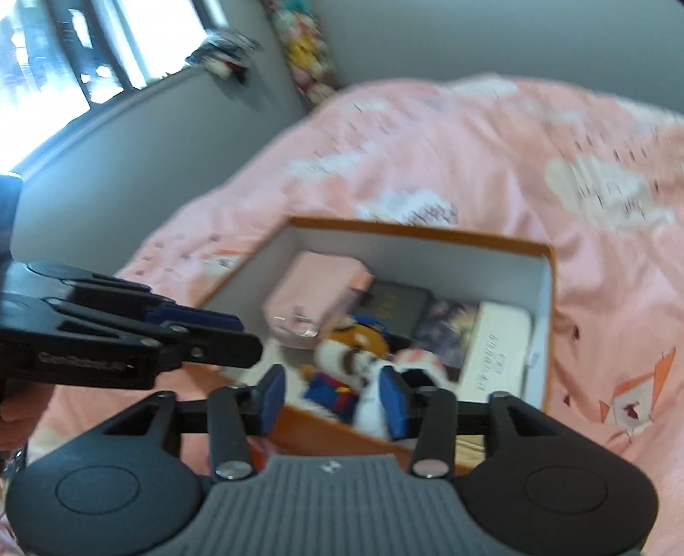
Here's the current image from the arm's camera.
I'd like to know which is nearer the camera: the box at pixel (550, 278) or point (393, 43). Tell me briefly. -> The box at pixel (550, 278), I think.
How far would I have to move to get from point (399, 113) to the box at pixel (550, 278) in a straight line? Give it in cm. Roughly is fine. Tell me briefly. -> Looks like 72 centimetres.
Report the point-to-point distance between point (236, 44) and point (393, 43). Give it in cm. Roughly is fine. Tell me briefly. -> I'd say 88 centimetres.
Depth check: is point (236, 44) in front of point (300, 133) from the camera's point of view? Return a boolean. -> False
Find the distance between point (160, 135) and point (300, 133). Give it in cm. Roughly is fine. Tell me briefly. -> Around 87 centimetres.
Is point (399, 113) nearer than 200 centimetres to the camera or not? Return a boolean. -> True
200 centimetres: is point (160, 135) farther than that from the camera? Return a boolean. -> False
